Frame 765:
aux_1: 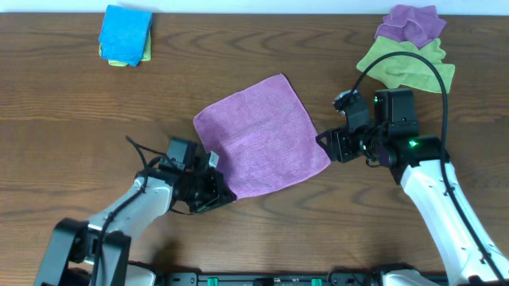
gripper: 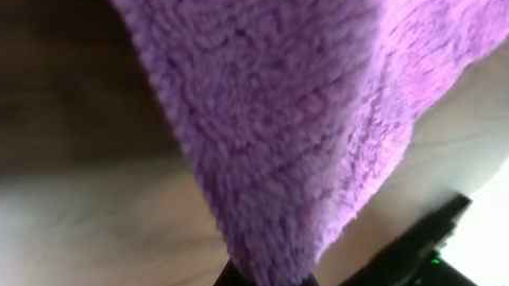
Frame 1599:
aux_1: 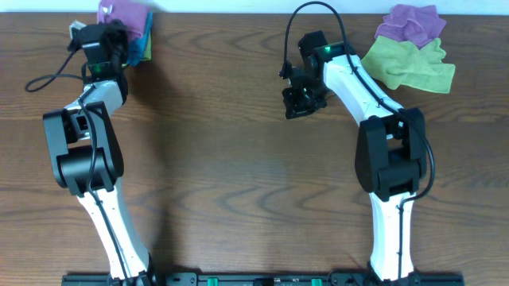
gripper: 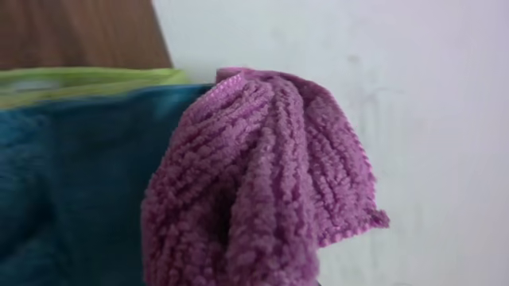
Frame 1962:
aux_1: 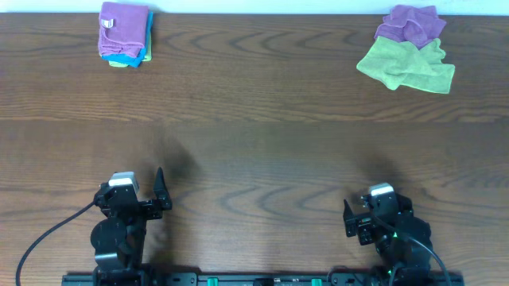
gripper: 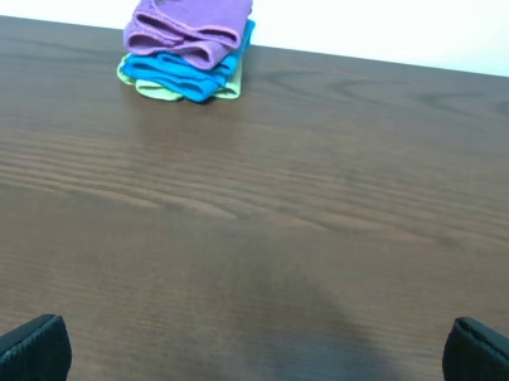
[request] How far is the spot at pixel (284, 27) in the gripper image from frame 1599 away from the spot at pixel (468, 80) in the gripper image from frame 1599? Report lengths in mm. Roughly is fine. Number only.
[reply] 149
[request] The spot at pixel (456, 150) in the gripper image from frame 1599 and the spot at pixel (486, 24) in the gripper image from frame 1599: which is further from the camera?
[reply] spot at pixel (456, 150) in the gripper image from frame 1599
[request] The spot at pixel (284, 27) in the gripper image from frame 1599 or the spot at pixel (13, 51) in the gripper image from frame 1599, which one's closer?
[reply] spot at pixel (13, 51) in the gripper image from frame 1599
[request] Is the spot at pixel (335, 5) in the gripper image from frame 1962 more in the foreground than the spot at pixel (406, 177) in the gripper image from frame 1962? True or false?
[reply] false
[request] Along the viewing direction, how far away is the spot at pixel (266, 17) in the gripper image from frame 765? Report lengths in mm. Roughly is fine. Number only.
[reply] 79
